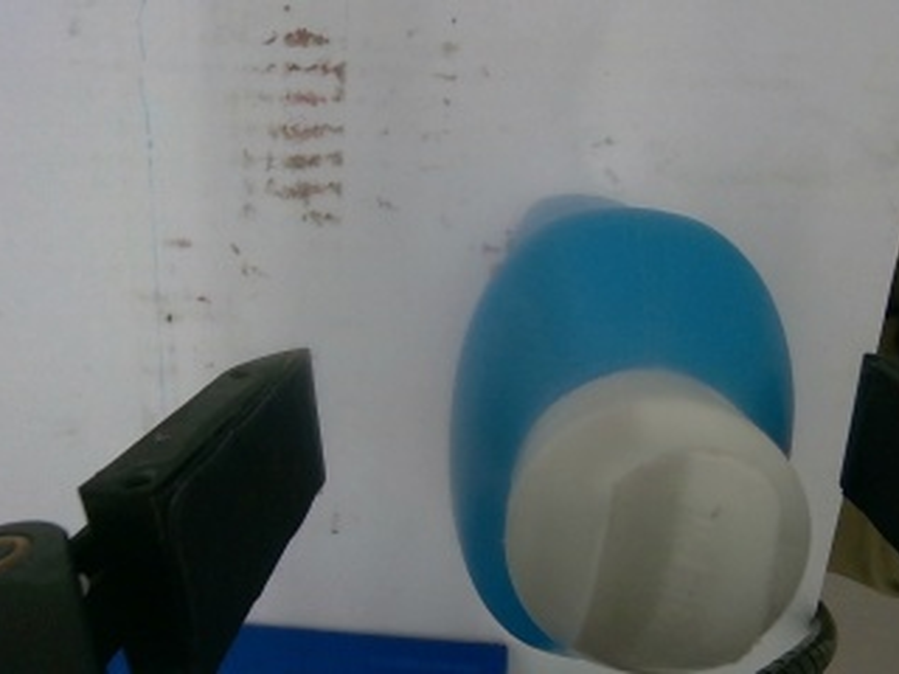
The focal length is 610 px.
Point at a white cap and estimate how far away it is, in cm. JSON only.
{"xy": [658, 512], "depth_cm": 5.7}
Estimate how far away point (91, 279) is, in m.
0.24
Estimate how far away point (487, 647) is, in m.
0.28
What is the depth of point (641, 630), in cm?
6.0
